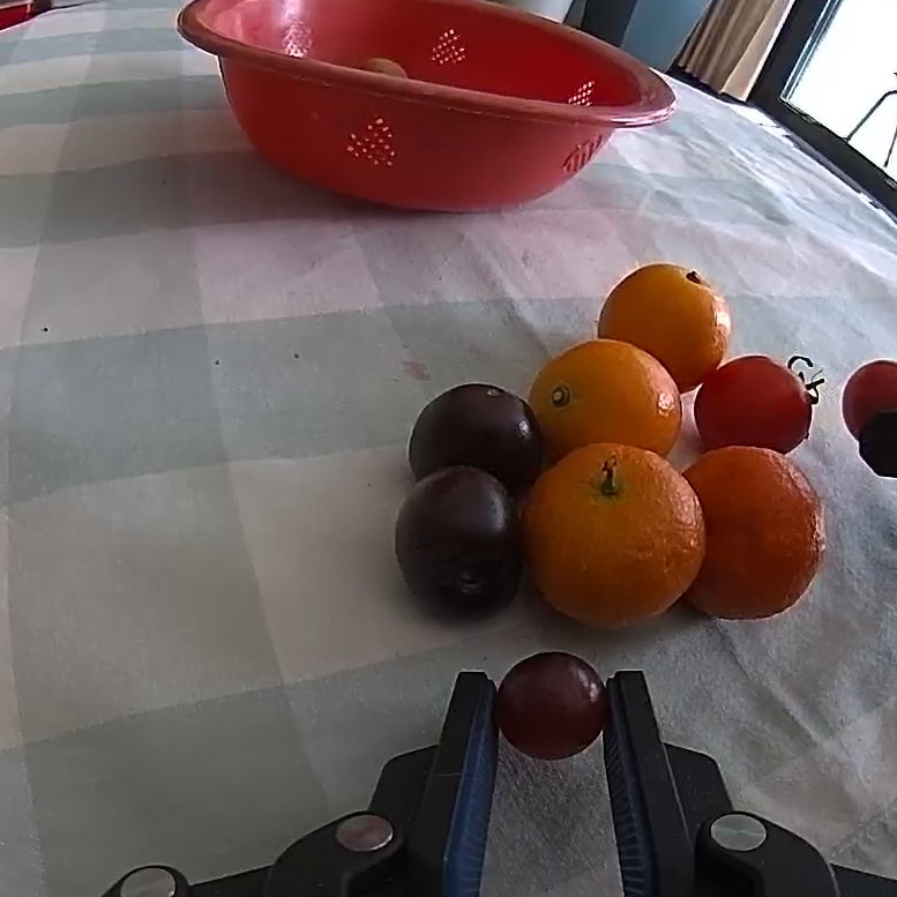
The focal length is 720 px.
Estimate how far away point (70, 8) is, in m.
0.315
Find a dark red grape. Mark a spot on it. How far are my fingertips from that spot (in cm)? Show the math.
Where the fingertips would meet: pixel (546, 700), depth ~ 13.1 cm
Dark red grape: pixel (554, 704), depth ~ 11.2 cm
Forward = object depth - fingertip depth = 11.2 - 13.1 = -1.9 cm
Right of the fingertips ~ 0.1 cm
Down from the fingertips ~ -0.4 cm
Total distance = sqrt(forward**2 + right**2 + down**2) = sqrt((-1.9)**2 + 0.1**2 + (-0.4)**2) = 1.9 cm
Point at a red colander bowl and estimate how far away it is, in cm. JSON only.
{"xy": [509, 101], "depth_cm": 17.8}
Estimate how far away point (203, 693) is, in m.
0.117
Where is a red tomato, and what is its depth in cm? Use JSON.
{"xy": [881, 387], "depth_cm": 18.9}
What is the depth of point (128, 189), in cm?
20.2
